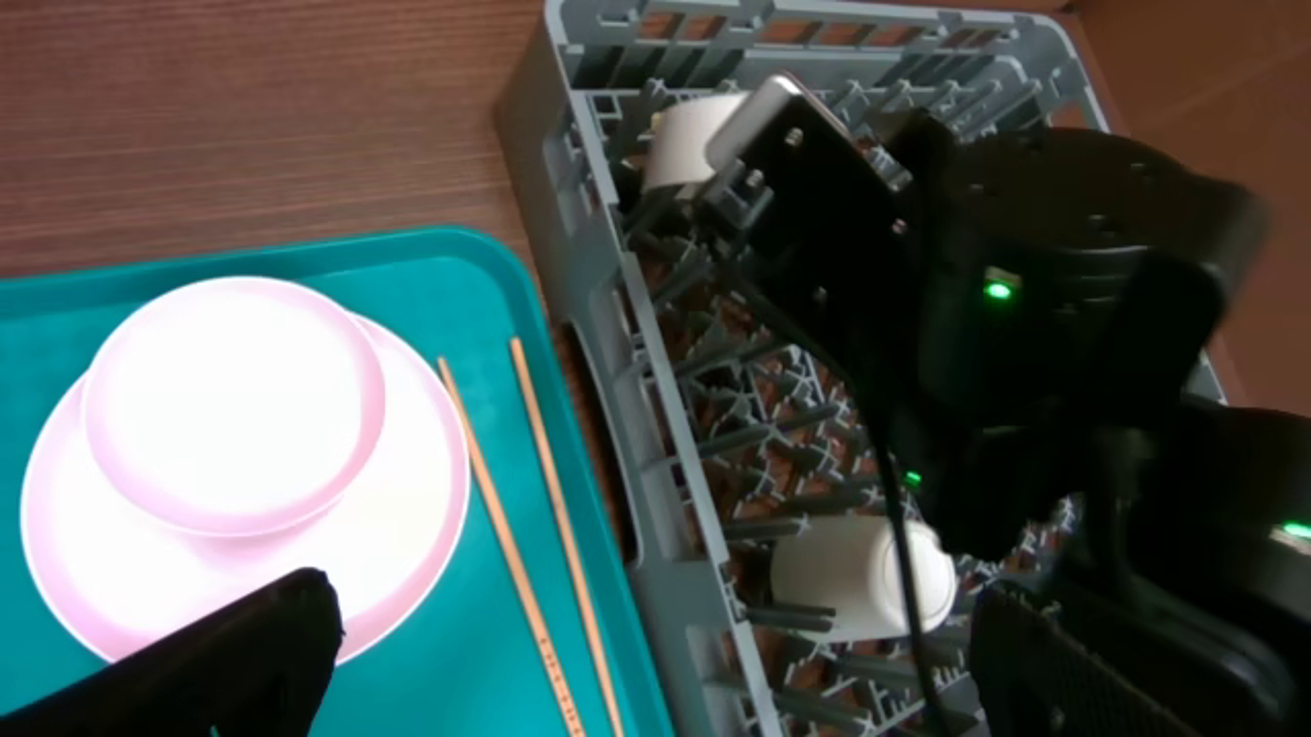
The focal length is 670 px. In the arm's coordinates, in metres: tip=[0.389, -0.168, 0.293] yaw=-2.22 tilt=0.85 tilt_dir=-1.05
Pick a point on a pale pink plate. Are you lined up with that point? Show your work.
Pale pink plate: pixel (134, 576)
Spot straight below the gripper: (427, 586)
Error right in the image ≈ -0.128 m
Error up in the image ≈ 0.002 m
Image right, in the arm's axes = (cos(yaw), sin(yaw)) = (cos(-2.22), sin(-2.22)) = (-0.605, -0.797)
Image up, in the arm's axes = (-sin(yaw), cos(yaw)) = (0.797, -0.605)
Move = error right * image right + error up * image up = -0.128 * (-0.605, -0.797) + 0.002 * (0.797, -0.605) = (0.079, 0.101) m
Goal = tip + move = (0.389, -0.168) + (0.079, 0.101) = (0.468, -0.067) m
Distance to move = sqrt(0.079^2 + 0.101^2) = 0.128 m
Lined up (within 0.02 m)? 0.128 >= 0.02, so no
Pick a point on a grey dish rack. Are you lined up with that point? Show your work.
Grey dish rack: pixel (734, 432)
Spot straight below the gripper: (427, 586)
Error right in the image ≈ 0.174 m
Error up in the image ≈ 0.095 m
Image right, in the arm's axes = (cos(yaw), sin(yaw)) = (cos(-2.22), sin(-2.22)) = (-0.605, -0.797)
Image up, in the arm's axes = (-sin(yaw), cos(yaw)) = (0.797, -0.605)
Move = error right * image right + error up * image up = 0.174 * (-0.605, -0.797) + 0.095 * (0.797, -0.605) = (-0.030, -0.196) m
Goal = tip + move = (0.389, -0.168) + (-0.030, -0.196) = (0.359, -0.364) m
Distance to move = sqrt((-0.030)^2 + (-0.196)^2) = 0.198 m
Lined up (within 0.02 m)? 0.198 >= 0.02, so no
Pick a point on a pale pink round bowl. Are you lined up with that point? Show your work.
Pale pink round bowl: pixel (234, 371)
Spot straight below the gripper: (427, 586)
Error right in the image ≈ -0.104 m
Error up in the image ≈ 0.103 m
Image right, in the arm's axes = (cos(yaw), sin(yaw)) = (cos(-2.22), sin(-2.22)) = (-0.605, -0.797)
Image up, in the arm's axes = (-sin(yaw), cos(yaw)) = (0.797, -0.605)
Move = error right * image right + error up * image up = -0.104 * (-0.605, -0.797) + 0.103 * (0.797, -0.605) = (0.145, 0.021) m
Goal = tip + move = (0.389, -0.168) + (0.145, 0.021) = (0.534, -0.147) m
Distance to move = sqrt(0.145^2 + 0.021^2) = 0.147 m
Lined up (within 0.02 m)? 0.147 >= 0.02, so no
